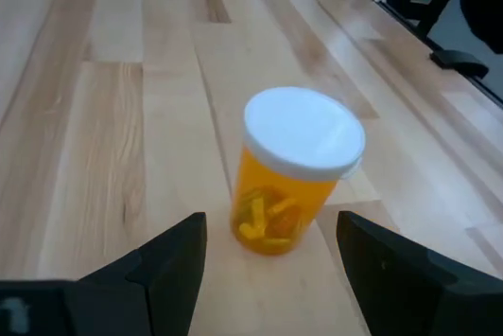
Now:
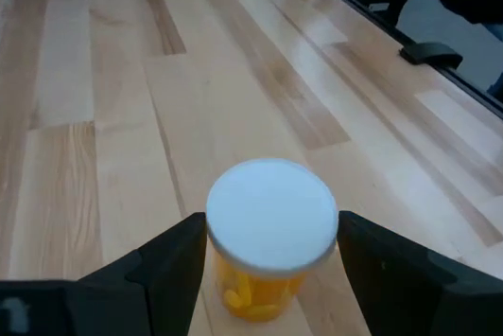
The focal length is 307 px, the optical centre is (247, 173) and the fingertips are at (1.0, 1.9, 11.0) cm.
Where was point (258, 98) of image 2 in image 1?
[295, 71]
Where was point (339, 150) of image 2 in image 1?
[369, 125]
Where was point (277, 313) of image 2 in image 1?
[290, 247]
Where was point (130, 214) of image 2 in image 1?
[171, 143]
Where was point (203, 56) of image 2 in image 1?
[247, 28]
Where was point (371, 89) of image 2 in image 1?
[401, 81]
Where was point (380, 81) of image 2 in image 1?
[410, 76]
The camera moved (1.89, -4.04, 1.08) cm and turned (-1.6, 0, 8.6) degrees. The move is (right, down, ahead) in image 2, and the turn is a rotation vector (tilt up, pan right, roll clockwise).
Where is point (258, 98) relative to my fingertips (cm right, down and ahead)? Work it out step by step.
In image 1: (295, 71)
Lens distortion: small
Without the rotation = (295, 71) rotated by (1.6, 0, -8.6) degrees = (279, 55)
Disparity in y = 55 − 98 = -43 px
Pixels from centre = 55 − 173 = -118 px
Depth = (focal length × move down − pixels from centre × move ahead) / disparity = (307 × (-4.04) − (-118) × 1.08) / (-43) = (-1240.28 − (-127.44)) / (-43) = -1112.84 / (-43) = 25.9 cm
Right of the camera = (x − centre x) × depth / focal length = (258 − 247) × 25.9 / 307 = 0.9 cm
Down from the camera = (y − centre y) × depth / focal length = (98 − 173) × 25.9 / 307 = -6.3 cm
Offset = (right, down, depth) − fingertips = (0.9, -6.3, 25.9) − (1.0, 1.9, 11.0) = (-0.1, -8.2, 14.9) cm
Between the fingers? no
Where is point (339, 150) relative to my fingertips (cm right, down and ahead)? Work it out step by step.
In image 1: (369, 125)
Lens distortion: small
Without the rotation = (369, 125) rotated by (1.6, 0, -8.6) degrees = (360, 98)
Disparity in y = 98 − 150 = -52 px
Pixels from centre = 98 − 173 = -75 px
Depth = (focal length × move down − pixels from centre × move ahead) / disparity = (307 × (-4.04) − (-75) × 1.08) / (-52) = (-1240.28 − (-81)) / (-52) = -1159.28 / (-52) = 22.3 cm
Right of the camera = (x − centre x) × depth / focal length = (339 − 247) × 22.3 / 307 = 6.7 cm
Down from the camera = (y − centre y) × depth / focal length = (150 − 173) × 22.3 / 307 = -1.7 cm
Offset = (right, down, depth) − fingertips = (6.7, -1.7, 22.3) − (1.0, 1.9, 11.0) = (5.7, -3.6, 11.3) cm
Between the fingers? no
